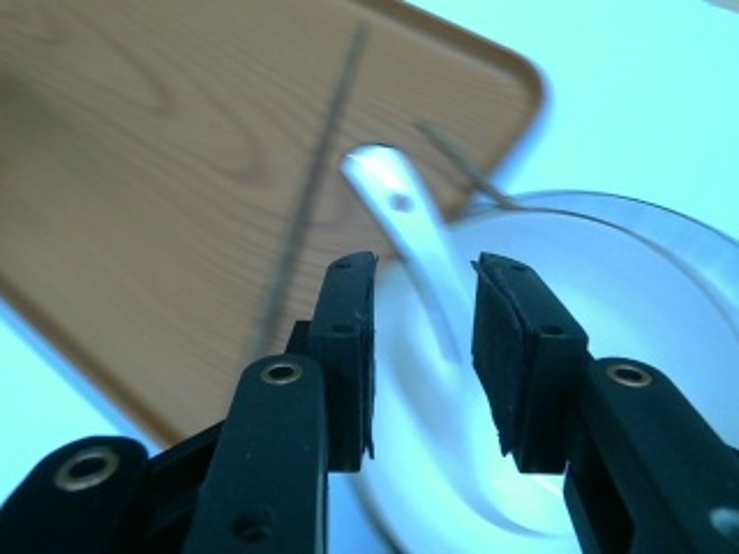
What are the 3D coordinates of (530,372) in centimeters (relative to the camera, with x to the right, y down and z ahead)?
(2.5, 1.5, 7.6)

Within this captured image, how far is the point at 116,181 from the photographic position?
26.0 centimetres

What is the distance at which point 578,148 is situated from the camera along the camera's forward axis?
0.863 ft

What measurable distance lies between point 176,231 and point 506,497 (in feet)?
0.613

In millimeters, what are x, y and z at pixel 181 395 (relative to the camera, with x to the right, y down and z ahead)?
(-77, 49, 208)

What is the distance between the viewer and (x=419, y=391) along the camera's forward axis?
161mm

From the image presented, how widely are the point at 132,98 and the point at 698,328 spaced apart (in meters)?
0.297

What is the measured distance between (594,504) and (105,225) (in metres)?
0.248

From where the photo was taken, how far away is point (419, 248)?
5.84 inches

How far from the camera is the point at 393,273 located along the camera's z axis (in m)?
0.150

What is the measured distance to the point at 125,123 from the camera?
0.915 feet

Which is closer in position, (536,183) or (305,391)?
(305,391)

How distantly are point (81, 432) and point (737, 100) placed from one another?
0.371m

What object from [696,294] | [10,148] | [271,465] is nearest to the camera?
[271,465]

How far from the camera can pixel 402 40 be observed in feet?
0.995

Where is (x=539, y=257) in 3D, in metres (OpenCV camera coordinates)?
(0.057, -0.007, 0.166)

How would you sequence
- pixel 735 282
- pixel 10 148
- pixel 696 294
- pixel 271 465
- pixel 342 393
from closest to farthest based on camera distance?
pixel 271 465 < pixel 342 393 < pixel 696 294 < pixel 735 282 < pixel 10 148

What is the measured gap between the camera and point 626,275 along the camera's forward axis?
0.519 feet

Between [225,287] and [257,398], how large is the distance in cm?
17.3

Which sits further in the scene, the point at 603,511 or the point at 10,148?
the point at 10,148

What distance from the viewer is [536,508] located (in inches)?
6.20

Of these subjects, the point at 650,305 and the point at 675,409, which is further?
the point at 650,305

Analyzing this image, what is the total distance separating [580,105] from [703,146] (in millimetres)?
68
